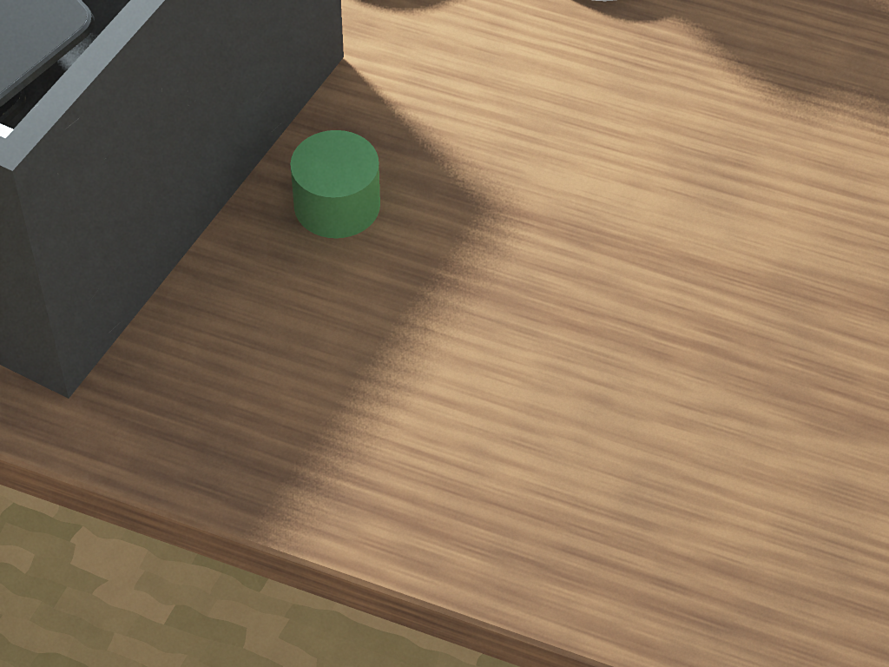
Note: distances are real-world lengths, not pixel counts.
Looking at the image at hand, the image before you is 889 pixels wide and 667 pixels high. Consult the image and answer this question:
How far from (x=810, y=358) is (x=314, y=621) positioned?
0.698 metres

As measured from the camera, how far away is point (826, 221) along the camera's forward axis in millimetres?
1105

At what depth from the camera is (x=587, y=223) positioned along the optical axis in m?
1.104

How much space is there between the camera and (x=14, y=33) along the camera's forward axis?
111.3 cm

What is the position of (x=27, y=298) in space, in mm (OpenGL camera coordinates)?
(-191, 16, -980)

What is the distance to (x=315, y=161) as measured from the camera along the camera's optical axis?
3.561 feet

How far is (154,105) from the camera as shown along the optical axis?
0.992 m

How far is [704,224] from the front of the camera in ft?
3.622

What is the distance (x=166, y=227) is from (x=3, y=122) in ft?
0.445

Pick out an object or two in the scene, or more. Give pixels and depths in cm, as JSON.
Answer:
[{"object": "cylinder", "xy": [335, 183], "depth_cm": 107.7}]

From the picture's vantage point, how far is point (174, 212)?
3.474 ft

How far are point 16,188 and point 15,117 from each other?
242mm

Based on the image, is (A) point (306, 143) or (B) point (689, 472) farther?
(A) point (306, 143)

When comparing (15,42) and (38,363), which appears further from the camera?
(15,42)

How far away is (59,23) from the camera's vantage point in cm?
111.0

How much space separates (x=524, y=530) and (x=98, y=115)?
0.894ft

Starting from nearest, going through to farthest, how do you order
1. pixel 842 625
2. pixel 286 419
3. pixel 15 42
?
pixel 842 625
pixel 286 419
pixel 15 42

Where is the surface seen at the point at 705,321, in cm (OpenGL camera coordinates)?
(13.0, 0.6, -106.7)
